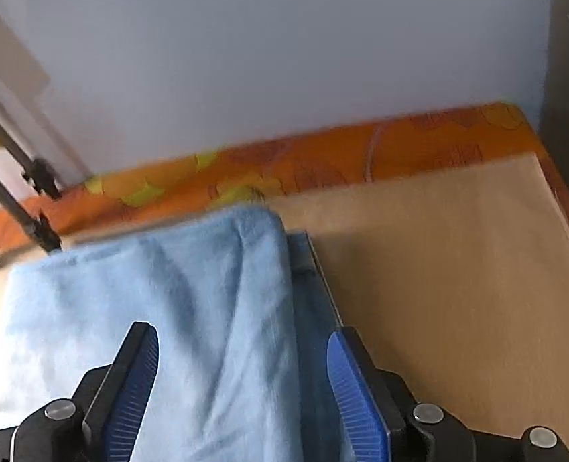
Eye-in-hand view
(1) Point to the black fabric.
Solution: I can't find the black fabric in this picture.
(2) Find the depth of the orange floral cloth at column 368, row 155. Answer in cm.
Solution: Roughly 35.5 cm.
